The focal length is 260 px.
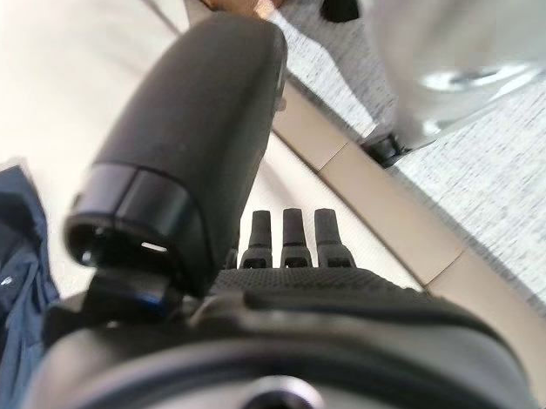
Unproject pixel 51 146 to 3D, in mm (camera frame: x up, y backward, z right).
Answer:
(81, -344, -309)

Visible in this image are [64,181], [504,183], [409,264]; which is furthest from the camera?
[504,183]

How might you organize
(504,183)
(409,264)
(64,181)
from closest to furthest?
(64,181) → (409,264) → (504,183)

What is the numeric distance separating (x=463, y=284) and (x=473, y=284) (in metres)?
0.022

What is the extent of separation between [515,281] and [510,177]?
0.724 feet

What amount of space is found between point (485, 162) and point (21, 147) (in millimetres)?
807

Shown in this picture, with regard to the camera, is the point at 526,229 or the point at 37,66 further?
the point at 526,229

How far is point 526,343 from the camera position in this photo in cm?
48.4

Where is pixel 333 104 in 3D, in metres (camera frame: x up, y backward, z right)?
(0.247, -0.665, 0.147)

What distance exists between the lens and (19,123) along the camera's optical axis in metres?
0.344

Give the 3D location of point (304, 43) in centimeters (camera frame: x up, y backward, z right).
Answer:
(39.9, -65.9, 7.6)

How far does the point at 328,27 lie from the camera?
634 mm

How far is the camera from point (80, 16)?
400mm

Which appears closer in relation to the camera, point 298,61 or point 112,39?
point 112,39

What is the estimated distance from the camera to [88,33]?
39.4 cm

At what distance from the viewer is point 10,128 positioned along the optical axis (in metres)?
0.339

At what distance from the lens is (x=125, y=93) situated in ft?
1.243

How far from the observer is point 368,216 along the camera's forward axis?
44.9 cm

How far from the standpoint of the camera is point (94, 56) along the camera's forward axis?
0.385 m

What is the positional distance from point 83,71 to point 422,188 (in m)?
0.671

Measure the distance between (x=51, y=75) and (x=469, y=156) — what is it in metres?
0.766

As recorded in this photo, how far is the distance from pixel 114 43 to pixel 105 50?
0.78 inches
